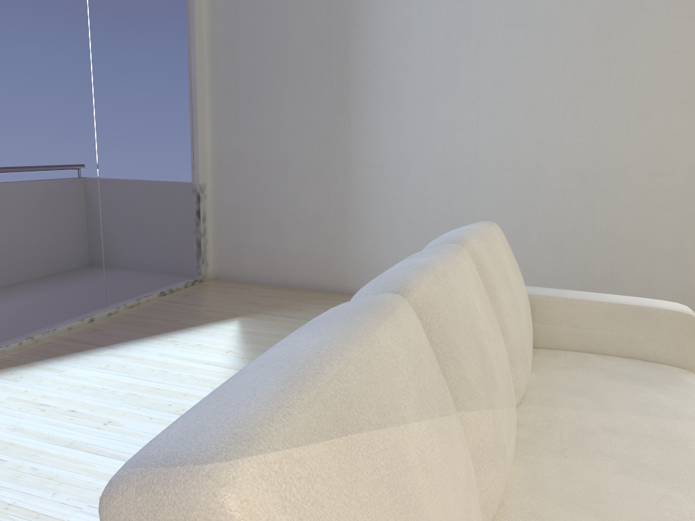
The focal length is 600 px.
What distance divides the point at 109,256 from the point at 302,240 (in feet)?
4.51

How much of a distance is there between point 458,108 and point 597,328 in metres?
2.19

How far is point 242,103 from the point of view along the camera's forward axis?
14.8 ft

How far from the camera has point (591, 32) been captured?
361 centimetres

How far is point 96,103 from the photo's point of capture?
360 centimetres

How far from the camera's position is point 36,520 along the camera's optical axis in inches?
69.5

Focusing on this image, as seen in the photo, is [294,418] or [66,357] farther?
[66,357]

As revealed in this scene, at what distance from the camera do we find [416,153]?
13.5 ft

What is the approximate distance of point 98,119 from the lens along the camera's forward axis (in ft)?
11.9

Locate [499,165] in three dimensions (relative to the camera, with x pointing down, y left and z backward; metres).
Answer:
(-0.62, -1.00, -3.93)

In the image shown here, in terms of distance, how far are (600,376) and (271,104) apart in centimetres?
323

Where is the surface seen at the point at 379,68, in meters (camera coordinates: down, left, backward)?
(-1.31, -0.21, -4.10)

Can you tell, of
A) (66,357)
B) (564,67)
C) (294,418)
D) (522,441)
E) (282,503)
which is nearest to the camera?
(282,503)

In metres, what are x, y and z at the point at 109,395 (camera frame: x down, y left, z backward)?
(0.59, 1.04, -2.63)

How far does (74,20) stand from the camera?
11.1ft

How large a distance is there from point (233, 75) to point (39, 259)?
78.7 inches

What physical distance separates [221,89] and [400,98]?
4.59 ft

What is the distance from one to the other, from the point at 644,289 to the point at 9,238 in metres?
3.67

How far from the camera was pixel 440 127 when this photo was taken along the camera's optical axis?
4.02 metres

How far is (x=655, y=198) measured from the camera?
364cm

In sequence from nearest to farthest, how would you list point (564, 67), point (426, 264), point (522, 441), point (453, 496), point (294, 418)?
point (294, 418) < point (453, 496) < point (426, 264) < point (522, 441) < point (564, 67)

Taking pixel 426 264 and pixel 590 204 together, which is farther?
pixel 590 204

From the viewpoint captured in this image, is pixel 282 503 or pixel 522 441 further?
pixel 522 441
